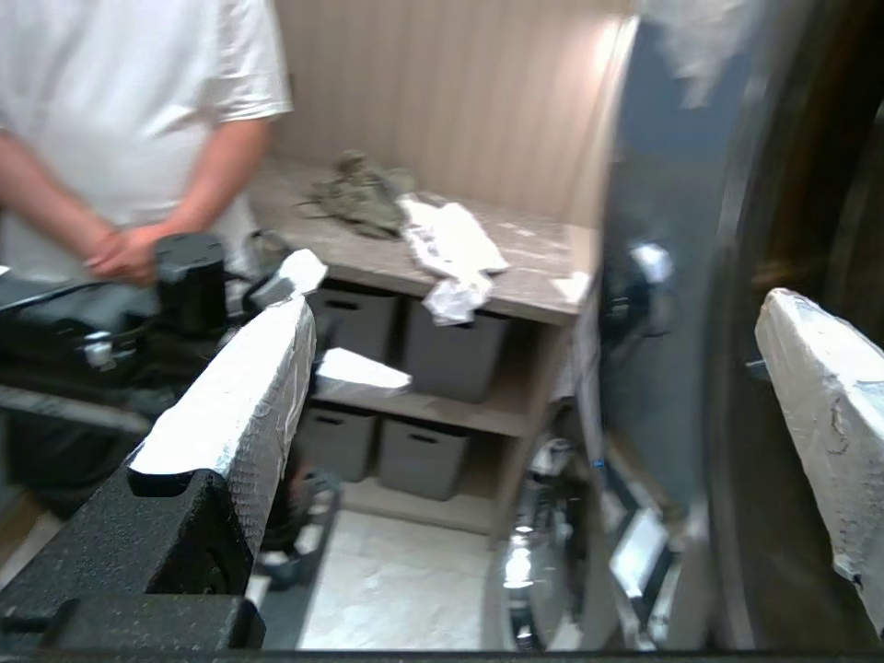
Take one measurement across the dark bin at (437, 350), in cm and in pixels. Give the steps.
True span: about 22.4 cm
Edges: (405, 345), (497, 360)
Apparent span = sqrt((497 - 405)^2 + (360 - 345)^2) = 93 px
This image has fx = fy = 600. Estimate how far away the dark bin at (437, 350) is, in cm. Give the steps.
Distance from the camera = focal length * true span / apparent span = 600 * 22.4 / 93 = 144.5 cm
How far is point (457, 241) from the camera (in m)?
1.347
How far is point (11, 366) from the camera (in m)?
0.511
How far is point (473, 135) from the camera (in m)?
1.550
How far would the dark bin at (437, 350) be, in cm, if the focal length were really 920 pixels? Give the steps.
Distance from the camera = focal length * true span / apparent span = 920 * 22.4 / 93 = 221.6 cm
